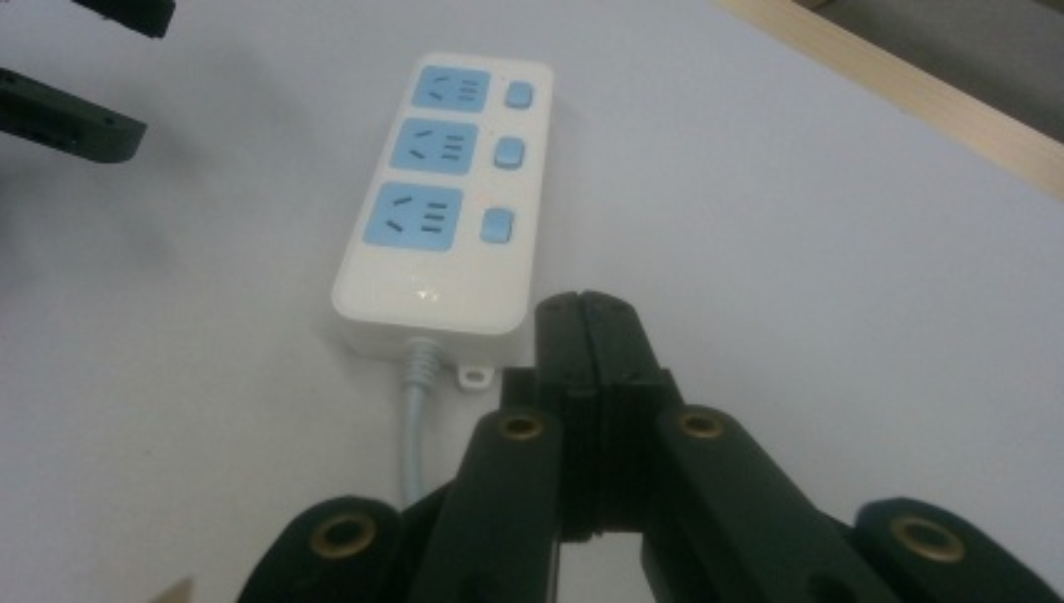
Query: Do you know how wide the power strip located at (432, 282) is? In inches, please. Tell me briefly.
Result: Looks like 2.7 inches.
